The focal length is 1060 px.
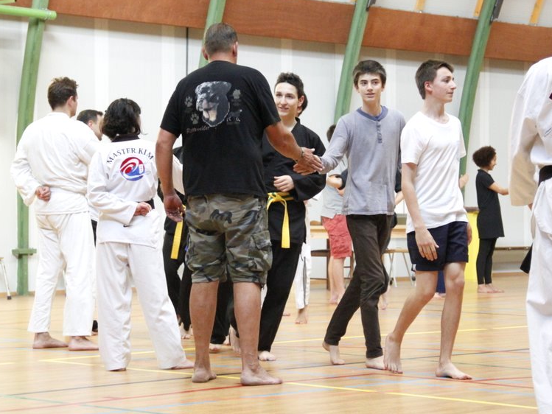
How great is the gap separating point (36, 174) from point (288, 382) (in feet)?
9.56

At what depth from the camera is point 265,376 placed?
515 cm

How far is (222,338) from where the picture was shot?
6899mm

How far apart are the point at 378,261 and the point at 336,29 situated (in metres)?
10.2

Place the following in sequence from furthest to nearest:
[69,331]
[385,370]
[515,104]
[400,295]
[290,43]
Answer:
1. [290,43]
2. [400,295]
3. [69,331]
4. [385,370]
5. [515,104]

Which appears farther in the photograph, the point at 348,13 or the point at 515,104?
the point at 348,13

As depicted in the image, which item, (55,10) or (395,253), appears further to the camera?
(395,253)

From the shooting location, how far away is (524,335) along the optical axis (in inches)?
305

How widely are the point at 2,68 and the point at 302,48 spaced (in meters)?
4.53

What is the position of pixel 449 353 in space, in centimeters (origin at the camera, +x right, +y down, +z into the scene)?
(89, 75, 542)

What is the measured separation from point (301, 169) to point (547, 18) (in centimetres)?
1331

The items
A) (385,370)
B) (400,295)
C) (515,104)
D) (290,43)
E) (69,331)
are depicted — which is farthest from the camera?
(290,43)

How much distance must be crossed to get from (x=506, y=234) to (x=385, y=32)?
4.18 metres

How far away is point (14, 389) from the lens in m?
5.13

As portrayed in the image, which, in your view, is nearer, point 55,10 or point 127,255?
point 127,255

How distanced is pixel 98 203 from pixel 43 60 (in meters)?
7.98

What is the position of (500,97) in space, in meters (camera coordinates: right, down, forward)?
(3.76, -1.83, 17.70)

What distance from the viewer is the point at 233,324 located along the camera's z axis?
6.40 m

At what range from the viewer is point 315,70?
1570cm

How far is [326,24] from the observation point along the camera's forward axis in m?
15.5

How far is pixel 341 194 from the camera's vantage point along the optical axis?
427 inches

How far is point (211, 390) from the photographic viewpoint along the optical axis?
498 centimetres

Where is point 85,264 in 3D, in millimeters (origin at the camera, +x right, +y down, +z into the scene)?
(-1291, 393, 7228)
